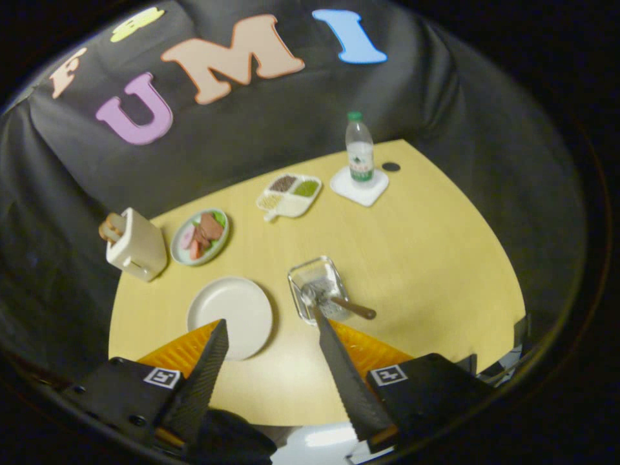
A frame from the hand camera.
What's the range from the camera to the surface at column 443, row 299? Answer: The camera's distance to the surface at column 443, row 299 comes out to 33.2 centimeters.
How far does the surface at column 200, row 110 sit from the surface at column 295, row 99? Answer: The real-world distance between the surface at column 295, row 99 and the surface at column 200, row 110 is approximately 30.9 centimeters.
Compute the depth of the surface at column 188, row 159 in camera coordinates. Answer: The depth of the surface at column 188, row 159 is 64.3 centimeters.
